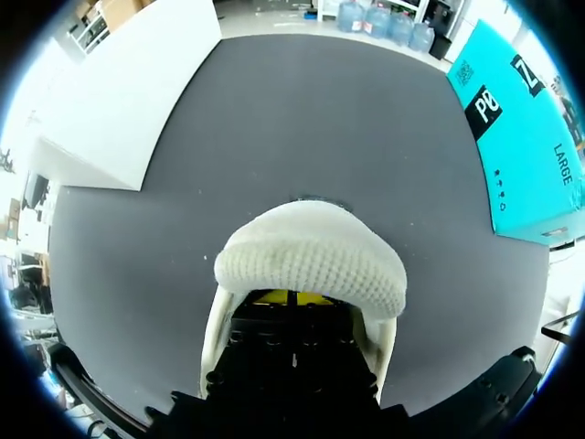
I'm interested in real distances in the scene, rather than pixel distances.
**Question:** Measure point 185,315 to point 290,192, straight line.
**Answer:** Just about 14.3 cm.

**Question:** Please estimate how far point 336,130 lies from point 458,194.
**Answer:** About 14.6 cm apart.

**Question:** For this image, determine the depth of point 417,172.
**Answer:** 15.5 cm from the camera.

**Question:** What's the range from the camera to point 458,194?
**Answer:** The depth is 14.9 cm.

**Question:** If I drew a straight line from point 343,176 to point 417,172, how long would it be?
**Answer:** Around 7.7 cm.

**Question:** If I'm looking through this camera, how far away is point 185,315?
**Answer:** Approximately 13.4 cm.

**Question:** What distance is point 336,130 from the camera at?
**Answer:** Around 16.6 cm.

